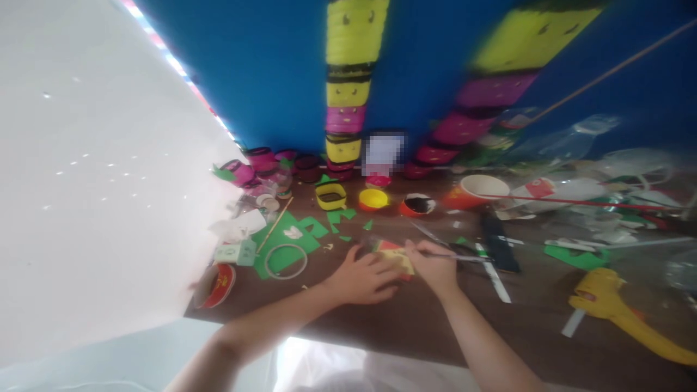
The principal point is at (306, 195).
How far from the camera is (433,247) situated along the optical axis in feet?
0.973

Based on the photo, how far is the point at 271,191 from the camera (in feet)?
1.274

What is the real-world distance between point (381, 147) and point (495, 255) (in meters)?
0.353

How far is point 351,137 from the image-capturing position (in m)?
0.308

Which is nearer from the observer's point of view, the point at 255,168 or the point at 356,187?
the point at 255,168

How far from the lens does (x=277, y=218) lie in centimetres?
43.1

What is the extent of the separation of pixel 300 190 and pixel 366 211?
18.8cm

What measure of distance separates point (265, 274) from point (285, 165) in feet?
1.066

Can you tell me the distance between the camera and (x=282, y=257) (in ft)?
1.211

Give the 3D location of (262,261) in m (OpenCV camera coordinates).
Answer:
(-0.094, 0.187, 0.369)

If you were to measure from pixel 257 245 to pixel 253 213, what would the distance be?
0.317 ft

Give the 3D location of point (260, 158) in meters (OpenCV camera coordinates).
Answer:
(-0.104, -0.110, 0.391)

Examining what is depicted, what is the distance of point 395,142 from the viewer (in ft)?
1.310

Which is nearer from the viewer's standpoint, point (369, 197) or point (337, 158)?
point (337, 158)

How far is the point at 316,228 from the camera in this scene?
403 mm

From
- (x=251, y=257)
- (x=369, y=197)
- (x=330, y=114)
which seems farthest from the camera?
(x=369, y=197)

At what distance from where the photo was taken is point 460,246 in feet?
1.124

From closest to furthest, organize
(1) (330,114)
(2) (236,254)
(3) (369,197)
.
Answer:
(1) (330,114), (2) (236,254), (3) (369,197)

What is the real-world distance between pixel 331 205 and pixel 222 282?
299 mm

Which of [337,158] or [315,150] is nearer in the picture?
[337,158]

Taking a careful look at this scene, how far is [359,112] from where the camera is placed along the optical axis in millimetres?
276

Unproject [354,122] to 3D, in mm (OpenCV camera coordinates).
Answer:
(79, -160, 287)

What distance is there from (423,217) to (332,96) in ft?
1.212
